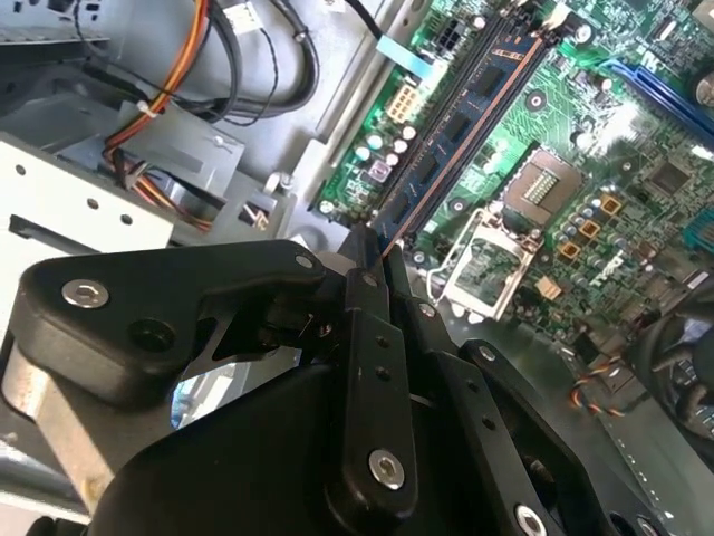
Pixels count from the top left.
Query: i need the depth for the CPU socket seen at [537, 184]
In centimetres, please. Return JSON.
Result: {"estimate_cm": 27.9}
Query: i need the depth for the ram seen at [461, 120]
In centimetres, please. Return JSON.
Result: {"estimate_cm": 14.4}
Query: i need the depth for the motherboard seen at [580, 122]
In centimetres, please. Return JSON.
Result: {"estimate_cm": 26.1}
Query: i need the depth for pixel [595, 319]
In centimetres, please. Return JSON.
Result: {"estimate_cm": 32.9}
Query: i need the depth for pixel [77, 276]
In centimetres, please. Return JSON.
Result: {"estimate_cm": 7.1}
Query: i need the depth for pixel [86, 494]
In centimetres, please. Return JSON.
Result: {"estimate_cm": 6.0}
